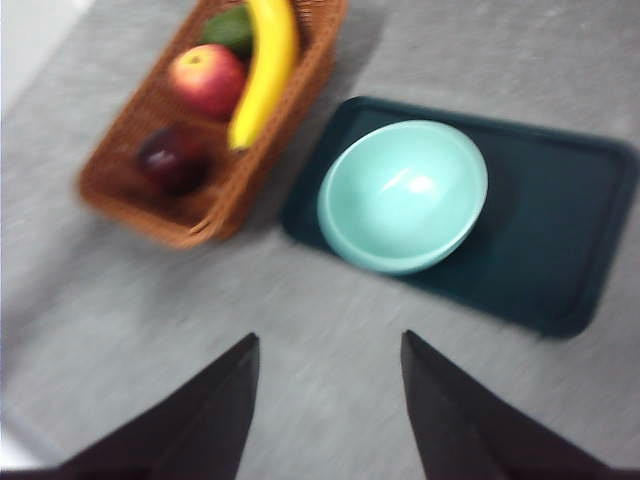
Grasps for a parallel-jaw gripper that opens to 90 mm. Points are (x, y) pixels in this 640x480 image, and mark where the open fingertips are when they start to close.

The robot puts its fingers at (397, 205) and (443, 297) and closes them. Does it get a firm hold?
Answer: Yes

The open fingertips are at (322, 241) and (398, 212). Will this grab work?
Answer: Yes

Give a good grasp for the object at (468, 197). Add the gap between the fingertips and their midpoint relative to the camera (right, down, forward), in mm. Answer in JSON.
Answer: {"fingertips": [[409, 213], [497, 165]], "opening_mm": 76, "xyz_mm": [98, -38, 354]}

